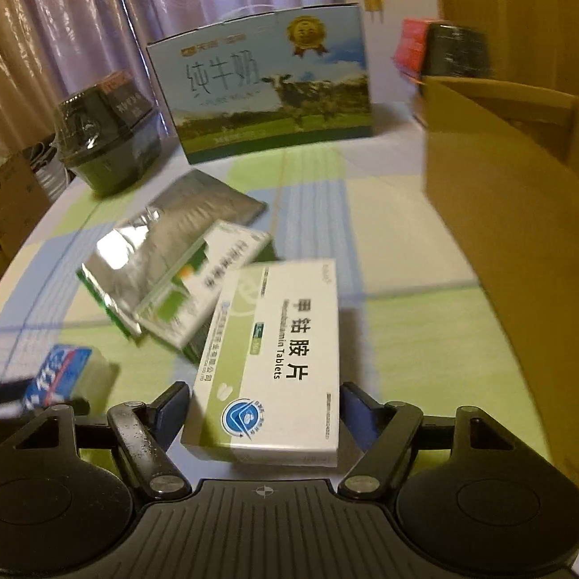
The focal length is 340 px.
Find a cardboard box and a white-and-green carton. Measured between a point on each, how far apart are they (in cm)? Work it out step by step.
Cardboard box: at (523, 179), depth ≈ 13.3 cm
White-and-green carton: at (266, 389), depth ≈ 12.9 cm
Offset across the image ≈ 17.6 cm
Depth offset = 13.3 - 12.9 = 0.4 cm
Distance = √(offset across the image² + depth offset²) = √(17.6² + 0.4²) = 17.6 cm
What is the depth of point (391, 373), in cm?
20.0
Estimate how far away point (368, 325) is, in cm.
22.7
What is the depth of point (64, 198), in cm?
51.8
